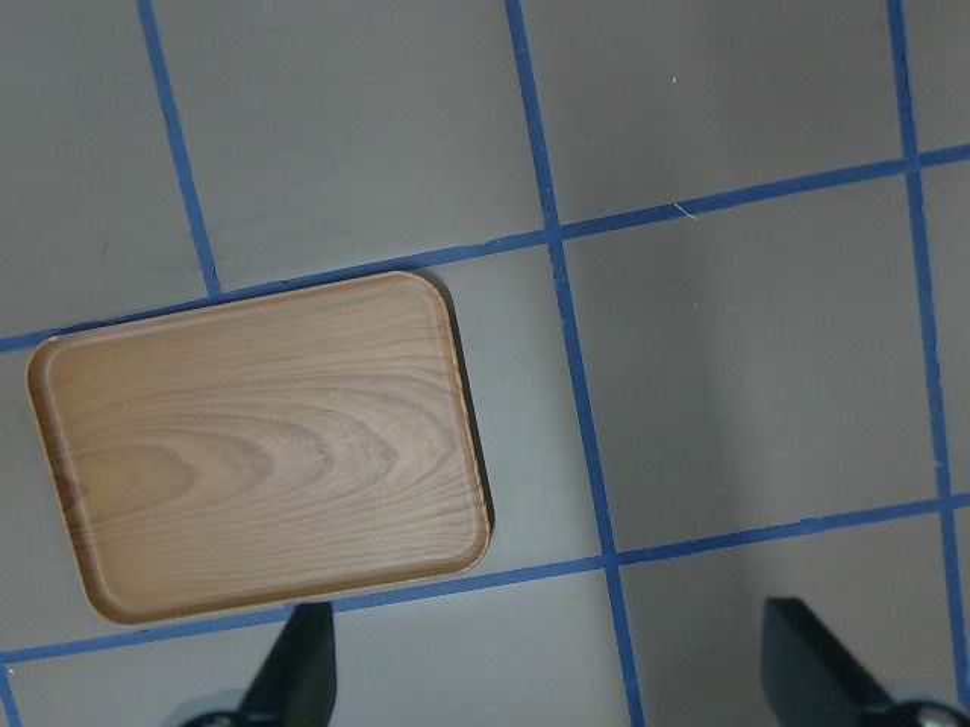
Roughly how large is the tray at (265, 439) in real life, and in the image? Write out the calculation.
True size ≈ 31.9 cm
Edges: (56, 493), (473, 414)
Size in the image = √((473 − 56)² + (493 − 414)²) = 424 px
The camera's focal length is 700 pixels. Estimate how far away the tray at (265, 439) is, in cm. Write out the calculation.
Depth = focal length × true size / size in the image = 700 × 31.9 / 424 = 52.7 cm
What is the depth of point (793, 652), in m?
0.131
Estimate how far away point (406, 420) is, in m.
0.507
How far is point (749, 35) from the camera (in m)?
0.464
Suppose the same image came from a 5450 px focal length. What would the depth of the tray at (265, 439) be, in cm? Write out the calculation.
Depth = focal length × true size / size in the image = 5450 × 31.9 / 424 = 410.0 cm
